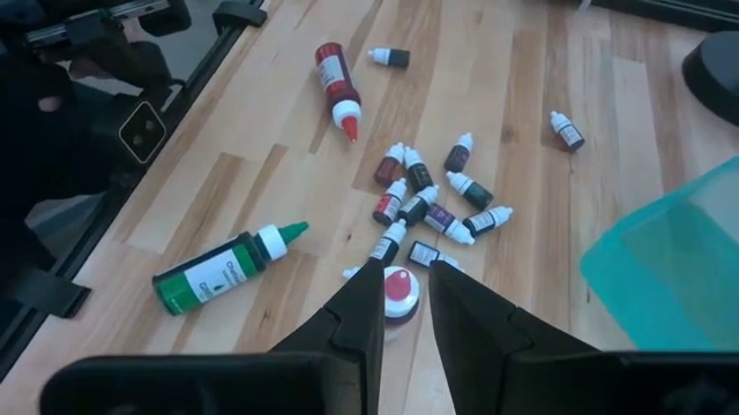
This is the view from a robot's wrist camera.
[request] Where along the depth axis is the red-tipped bottle seen at [397, 287], counting from the camera (centimetres)?
[reply] about 20.9 cm
[request] In the gripper's own coordinates, how far up or down is the red-tipped bottle seen at [397, 287] from its approach axis (centimetres)?
[reply] down by 5.9 cm
